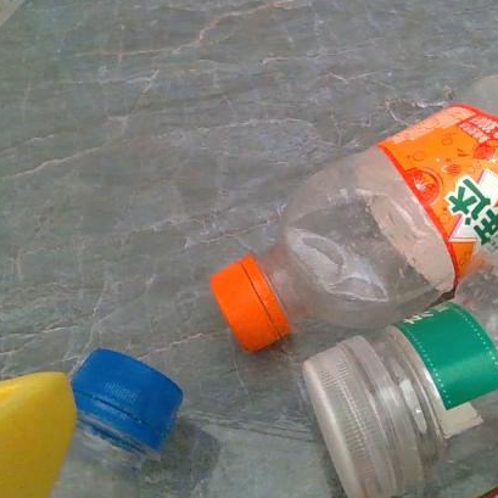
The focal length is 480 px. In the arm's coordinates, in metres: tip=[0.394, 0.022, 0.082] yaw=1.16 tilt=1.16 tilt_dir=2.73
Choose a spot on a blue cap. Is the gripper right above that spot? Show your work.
Blue cap: pixel (124, 397)
Where the gripper would land: (312, 468)
Error right in the image ≈ -0.048 m
Error up in the image ≈ 0.008 m
Image right, in the arm's axes = (cos(yaw), sin(yaw)) = (cos(1.16), sin(1.16)) = (0.399, 0.917)
Image up, in the arm's axes = (-sin(yaw), cos(yaw)) = (-0.917, 0.399)
Move = error right * image right + error up * image up = -0.048 * (0.399, 0.917) + 0.008 * (-0.917, 0.399) = (-0.026, -0.041) m
Target = tip + move = (0.394, 0.022) + (-0.026, -0.041) = (0.368, -0.019) m
Distance to move = sqrt((-0.026)^2 + (-0.041)^2) = 0.049 m
Lined up (within 0.02 m)? 0.049 >= 0.02, so no
